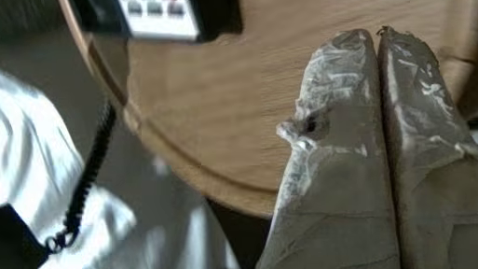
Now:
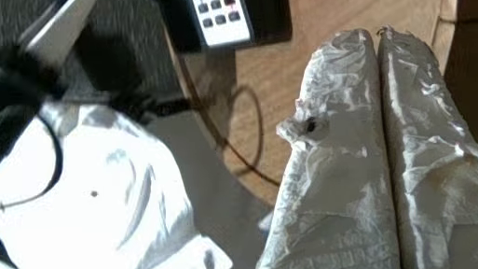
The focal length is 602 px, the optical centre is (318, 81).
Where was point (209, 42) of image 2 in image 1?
[134, 28]
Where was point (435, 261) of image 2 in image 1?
on the gripper
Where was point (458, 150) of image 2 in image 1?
on the gripper
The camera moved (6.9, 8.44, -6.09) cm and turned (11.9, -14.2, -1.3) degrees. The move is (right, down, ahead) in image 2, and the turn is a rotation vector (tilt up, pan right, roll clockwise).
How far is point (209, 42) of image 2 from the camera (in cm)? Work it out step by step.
Same point in image 1: (134, 28)
Lens distortion: small
Without the rotation = (134, 28) rotated by (-11.9, 14.2, 1.3) degrees = (289, 151)
Parallax in y = 151 - 42 = 109 px
Pixels from centre = 151 - 81 = 70 px
Depth = (focal length * move down - pixels from centre * move ahead) / parallax = (602 * 8.44 - 70 * (-6.09)) / 109 = (5080.88 - (-426.3)) / 109 = 5507.18 / 109 = 50.5 cm
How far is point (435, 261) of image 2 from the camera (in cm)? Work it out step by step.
Same point in image 1: it moves with the camera, so can't triangulate
Depth by eye ≈ 7.5 cm
